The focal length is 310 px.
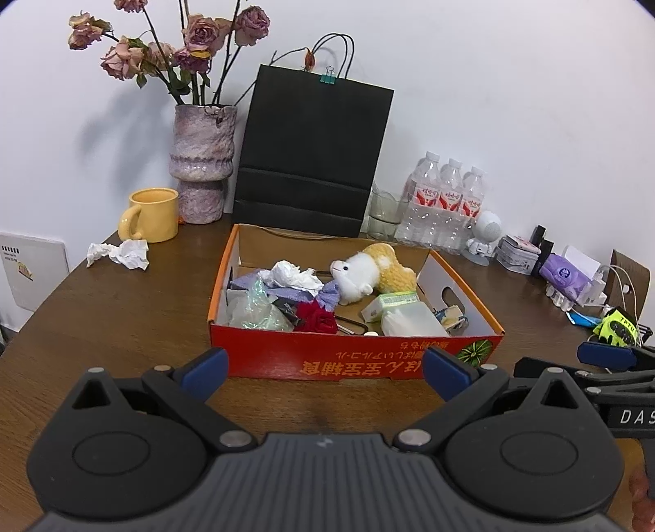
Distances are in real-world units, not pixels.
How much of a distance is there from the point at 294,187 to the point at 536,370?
0.500 metres

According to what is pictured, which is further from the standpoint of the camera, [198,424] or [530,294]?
[530,294]

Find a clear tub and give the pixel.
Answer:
[409, 321]

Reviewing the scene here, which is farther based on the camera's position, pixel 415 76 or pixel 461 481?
pixel 415 76

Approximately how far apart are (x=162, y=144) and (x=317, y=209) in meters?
0.403

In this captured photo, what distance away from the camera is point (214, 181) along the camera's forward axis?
1.800 ft

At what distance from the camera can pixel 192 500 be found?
3.8cm

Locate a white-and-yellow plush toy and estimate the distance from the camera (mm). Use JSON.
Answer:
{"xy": [370, 271], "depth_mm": 430}

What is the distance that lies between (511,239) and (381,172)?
16.45 inches

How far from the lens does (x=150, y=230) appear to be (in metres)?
0.472

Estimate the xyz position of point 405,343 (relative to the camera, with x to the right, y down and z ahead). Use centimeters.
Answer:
(7.8, 6.9, 29.2)

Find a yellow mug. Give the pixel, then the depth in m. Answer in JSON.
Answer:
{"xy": [151, 215], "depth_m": 0.460}

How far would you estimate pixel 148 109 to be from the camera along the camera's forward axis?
21.48 inches

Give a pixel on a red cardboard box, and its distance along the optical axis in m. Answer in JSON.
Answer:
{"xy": [356, 361], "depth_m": 0.296}

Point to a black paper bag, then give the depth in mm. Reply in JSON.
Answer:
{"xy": [310, 151], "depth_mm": 534}

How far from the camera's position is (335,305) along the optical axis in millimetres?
397

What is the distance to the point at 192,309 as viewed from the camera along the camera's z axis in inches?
14.35

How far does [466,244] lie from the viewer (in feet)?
2.441

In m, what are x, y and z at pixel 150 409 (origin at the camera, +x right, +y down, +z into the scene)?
(-0.055, 0.043, 0.079)

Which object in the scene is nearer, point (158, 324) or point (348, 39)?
point (158, 324)

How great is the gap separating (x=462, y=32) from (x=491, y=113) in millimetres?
218

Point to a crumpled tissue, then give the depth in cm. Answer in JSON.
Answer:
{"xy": [121, 254], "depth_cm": 41.1}

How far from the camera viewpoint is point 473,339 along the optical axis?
30.9 cm
